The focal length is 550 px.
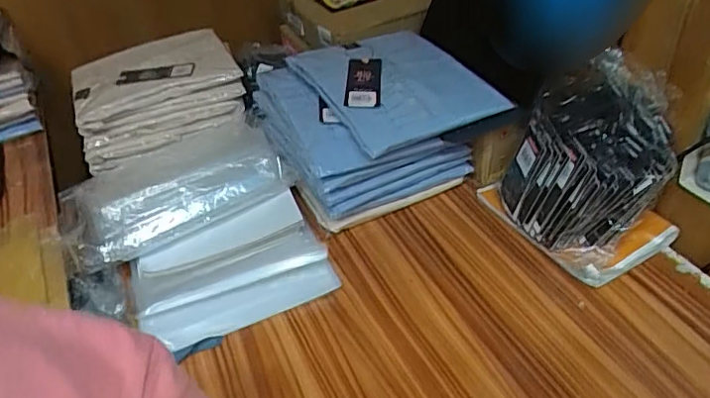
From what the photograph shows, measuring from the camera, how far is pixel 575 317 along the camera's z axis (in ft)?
1.964

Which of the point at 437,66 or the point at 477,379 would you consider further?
the point at 437,66

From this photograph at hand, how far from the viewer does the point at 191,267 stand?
0.686m

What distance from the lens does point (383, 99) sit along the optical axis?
0.706m

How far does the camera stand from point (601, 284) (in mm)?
627

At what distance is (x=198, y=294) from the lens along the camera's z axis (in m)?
0.655

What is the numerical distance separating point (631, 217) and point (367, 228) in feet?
1.046

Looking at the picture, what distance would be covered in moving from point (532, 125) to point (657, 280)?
23.0 cm

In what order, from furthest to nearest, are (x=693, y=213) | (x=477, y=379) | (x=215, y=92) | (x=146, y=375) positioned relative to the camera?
1. (x=215, y=92)
2. (x=693, y=213)
3. (x=477, y=379)
4. (x=146, y=375)

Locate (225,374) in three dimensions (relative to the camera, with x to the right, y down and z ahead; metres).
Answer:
(-0.137, 0.186, 0.582)

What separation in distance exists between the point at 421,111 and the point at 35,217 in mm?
603

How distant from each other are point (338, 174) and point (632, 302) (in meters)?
0.364

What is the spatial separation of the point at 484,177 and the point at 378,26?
1.062ft

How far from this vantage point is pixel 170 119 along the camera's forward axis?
883 millimetres

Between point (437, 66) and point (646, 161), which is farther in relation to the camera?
point (437, 66)

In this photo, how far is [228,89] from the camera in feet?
2.913

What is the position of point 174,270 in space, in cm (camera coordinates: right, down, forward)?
(-22.3, 8.9, 67.8)

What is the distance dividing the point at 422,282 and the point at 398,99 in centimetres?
23.8

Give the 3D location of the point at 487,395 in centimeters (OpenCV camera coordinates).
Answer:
(13.1, 19.5, 54.5)

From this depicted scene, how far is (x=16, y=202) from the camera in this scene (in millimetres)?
861

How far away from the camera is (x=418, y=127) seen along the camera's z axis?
2.234ft

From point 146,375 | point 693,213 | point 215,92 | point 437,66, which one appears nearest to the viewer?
point 146,375

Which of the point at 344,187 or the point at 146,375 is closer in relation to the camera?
the point at 146,375
